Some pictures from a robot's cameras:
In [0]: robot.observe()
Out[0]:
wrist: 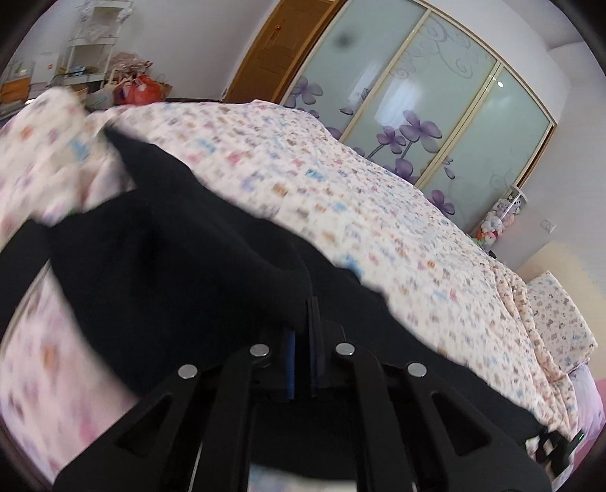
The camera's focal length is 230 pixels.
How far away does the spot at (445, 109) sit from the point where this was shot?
1539 mm.
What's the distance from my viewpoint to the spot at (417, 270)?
484 mm.
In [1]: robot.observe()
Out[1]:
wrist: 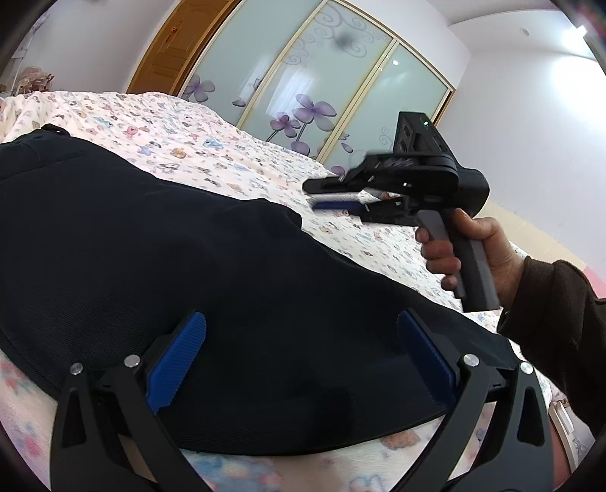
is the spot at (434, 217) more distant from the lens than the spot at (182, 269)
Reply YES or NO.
YES.
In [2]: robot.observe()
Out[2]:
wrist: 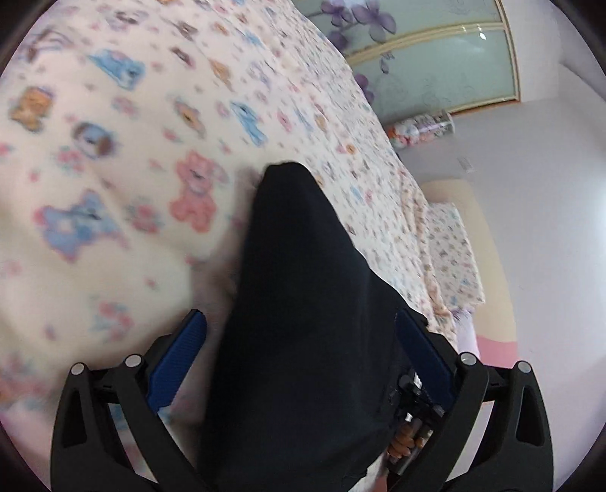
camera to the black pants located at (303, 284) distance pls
126 mm.
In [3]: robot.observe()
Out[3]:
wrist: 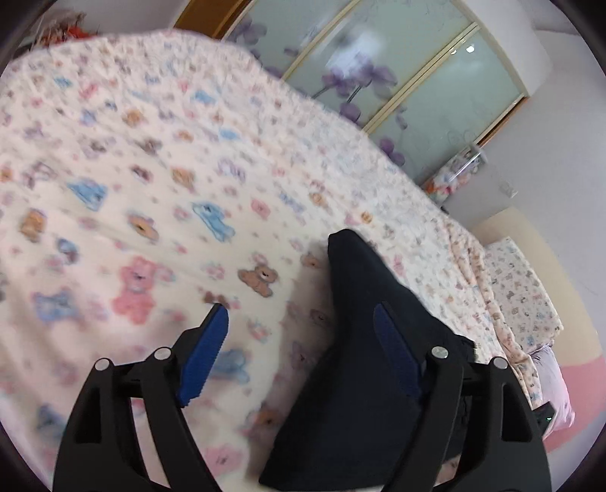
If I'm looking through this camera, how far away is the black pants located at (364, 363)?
154 mm.
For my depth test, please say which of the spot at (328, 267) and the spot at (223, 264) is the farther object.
The spot at (328, 267).
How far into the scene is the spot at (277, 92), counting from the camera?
670 mm.
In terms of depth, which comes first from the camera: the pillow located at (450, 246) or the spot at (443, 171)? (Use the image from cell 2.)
The pillow located at (450, 246).
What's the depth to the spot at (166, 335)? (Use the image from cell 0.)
111 mm.
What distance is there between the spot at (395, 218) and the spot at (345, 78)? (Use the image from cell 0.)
1780 mm.
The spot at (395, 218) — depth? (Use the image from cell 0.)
710 mm.
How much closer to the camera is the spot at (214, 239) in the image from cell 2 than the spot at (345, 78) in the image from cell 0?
1594 mm.
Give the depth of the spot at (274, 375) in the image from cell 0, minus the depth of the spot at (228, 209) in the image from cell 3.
-167 mm.
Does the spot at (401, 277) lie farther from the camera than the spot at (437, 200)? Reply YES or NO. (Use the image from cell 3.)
NO.
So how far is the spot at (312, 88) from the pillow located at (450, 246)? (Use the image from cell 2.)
1152 mm.
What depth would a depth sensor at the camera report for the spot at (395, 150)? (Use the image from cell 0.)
1894 mm.
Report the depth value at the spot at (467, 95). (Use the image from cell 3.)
1371 mm.
